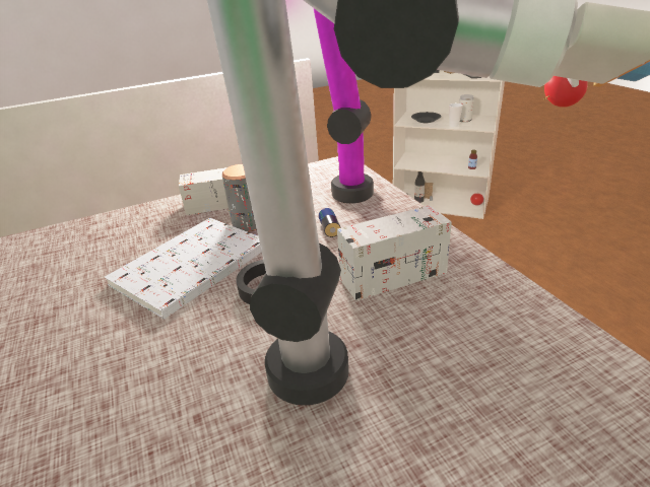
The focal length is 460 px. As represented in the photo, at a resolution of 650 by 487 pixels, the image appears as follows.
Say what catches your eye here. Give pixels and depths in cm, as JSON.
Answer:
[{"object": "can", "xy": [239, 198], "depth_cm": 87.5}, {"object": "book", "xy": [185, 266], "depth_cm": 80.1}, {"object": "battery", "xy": [329, 222], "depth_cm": 86.5}, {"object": "box", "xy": [393, 251], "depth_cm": 69.5}]

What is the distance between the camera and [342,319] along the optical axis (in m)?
0.685

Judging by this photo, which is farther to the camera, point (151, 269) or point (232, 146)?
point (232, 146)

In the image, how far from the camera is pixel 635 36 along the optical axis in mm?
278

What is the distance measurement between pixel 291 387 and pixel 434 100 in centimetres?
250.0

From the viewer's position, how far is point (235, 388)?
1.932ft

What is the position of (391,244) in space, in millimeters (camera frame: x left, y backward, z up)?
(-100, -686, -1)

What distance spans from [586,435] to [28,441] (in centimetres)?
63.7

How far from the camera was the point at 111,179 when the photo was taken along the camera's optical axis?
1.252 m

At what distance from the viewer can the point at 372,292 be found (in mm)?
721

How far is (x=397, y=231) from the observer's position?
69.4 cm

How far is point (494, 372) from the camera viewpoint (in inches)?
22.87

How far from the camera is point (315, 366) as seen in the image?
554 mm

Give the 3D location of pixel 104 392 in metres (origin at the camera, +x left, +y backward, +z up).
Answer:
(0.288, -0.598, -0.194)

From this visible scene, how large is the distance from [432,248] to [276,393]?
328mm

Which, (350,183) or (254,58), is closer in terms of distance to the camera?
(254,58)

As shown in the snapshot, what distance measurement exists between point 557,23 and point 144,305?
2.209 ft

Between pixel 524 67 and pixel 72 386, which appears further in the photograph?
pixel 72 386
